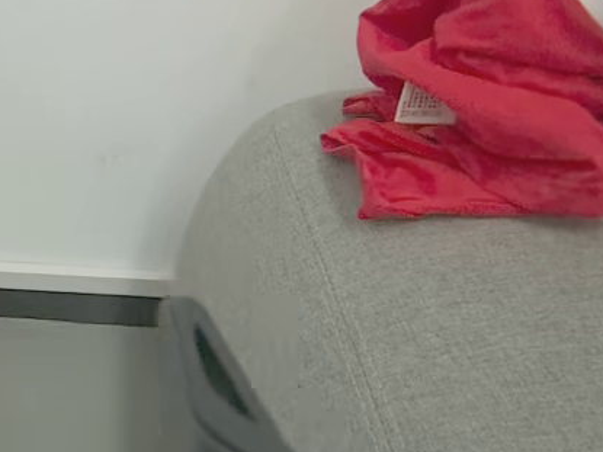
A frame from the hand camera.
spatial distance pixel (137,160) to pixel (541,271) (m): 0.407
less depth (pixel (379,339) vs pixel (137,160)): pixel (379,339)
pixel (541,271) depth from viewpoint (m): 0.331
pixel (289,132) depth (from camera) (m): 0.457
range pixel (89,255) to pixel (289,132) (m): 0.323
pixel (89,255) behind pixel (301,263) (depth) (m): 0.335
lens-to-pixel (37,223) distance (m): 0.662
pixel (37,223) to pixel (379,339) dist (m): 0.456
